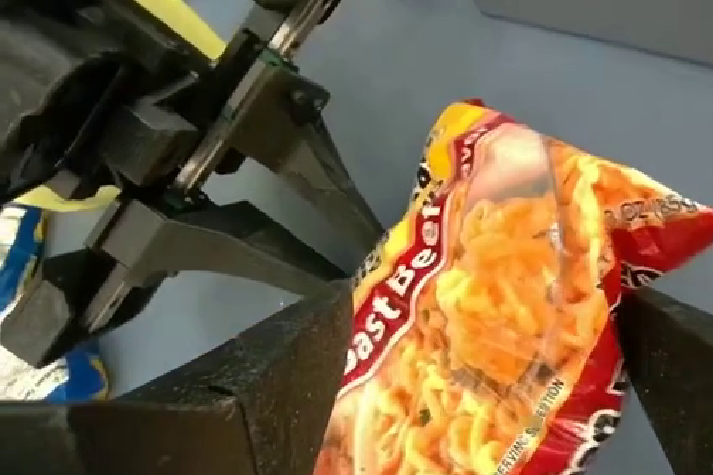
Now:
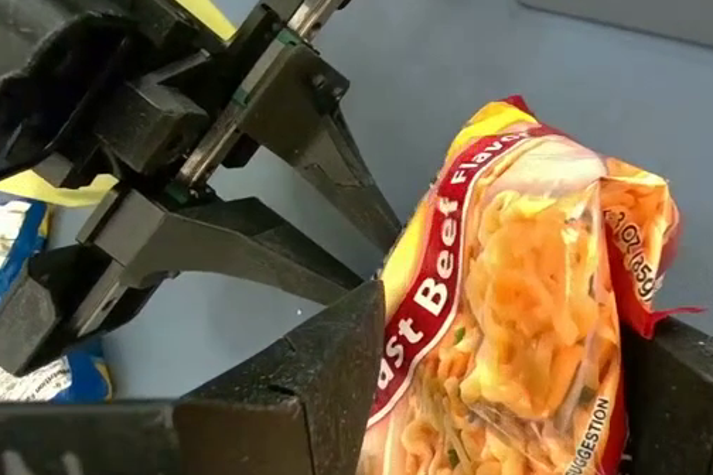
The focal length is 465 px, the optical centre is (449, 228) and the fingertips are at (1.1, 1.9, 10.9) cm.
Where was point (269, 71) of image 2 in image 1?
[252, 90]
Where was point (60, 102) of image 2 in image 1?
[66, 126]
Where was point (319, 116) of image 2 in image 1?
[298, 128]
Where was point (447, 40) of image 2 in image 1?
[417, 46]
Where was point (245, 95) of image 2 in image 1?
[231, 111]
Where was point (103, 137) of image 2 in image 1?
[107, 155]
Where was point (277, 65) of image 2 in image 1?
[259, 85]
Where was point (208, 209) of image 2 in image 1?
[203, 215]
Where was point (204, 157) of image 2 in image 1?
[197, 167]
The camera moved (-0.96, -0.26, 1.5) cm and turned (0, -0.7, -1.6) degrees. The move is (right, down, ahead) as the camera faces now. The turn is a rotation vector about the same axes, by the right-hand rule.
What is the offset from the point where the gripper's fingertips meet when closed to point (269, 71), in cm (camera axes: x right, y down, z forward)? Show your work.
Same point in image 1: (252, 90)
Lens distortion: small, but the parallax is too slight for a reliable depth
Estimated depth: about 13.0 cm
Right of the camera = (x - centre x) * depth / focal length = (269 - 449) * 13.0 / 465 = -5.0 cm
Down from the camera = (y - centre y) * depth / focal length = (71 - 228) * 13.0 / 465 = -4.4 cm
From the fingertips = (right, down, depth) - fingertips = (-5.0, -4.4, 13.0) - (1.1, 1.9, 10.9) = (-6.1, -6.3, 2.1) cm
Between the fingers? no
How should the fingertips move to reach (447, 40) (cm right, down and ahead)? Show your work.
Same point in image 1: (417, 46)
Lens distortion: small
Without the rotation = (417, 46) rotated by (0, 0.7, 1.6) degrees = (428, 45)
Disparity in x = 428 - 447 = -19 px
Pixels from centre = 428 - 449 = -21 px
Depth = (focal length * move right - pixels from centre * move ahead) / disparity = (465 * (-0.96) - (-21) * 1.5) / (-19) = (-446.4 - (-31.5)) / (-19) = -414.9 / (-19) = 21.8 cm
Right of the camera = (x - centre x) * depth / focal length = (447 - 449) * 21.8 / 465 = -0.1 cm
Down from the camera = (y - centre y) * depth / focal length = (40 - 228) * 21.8 / 465 = -8.8 cm
From the fingertips = (right, down, depth) - fingertips = (-0.1, -8.8, 21.8) - (1.1, 1.9, 10.9) = (-1.2, -10.7, 10.9) cm
Between the fingers? no
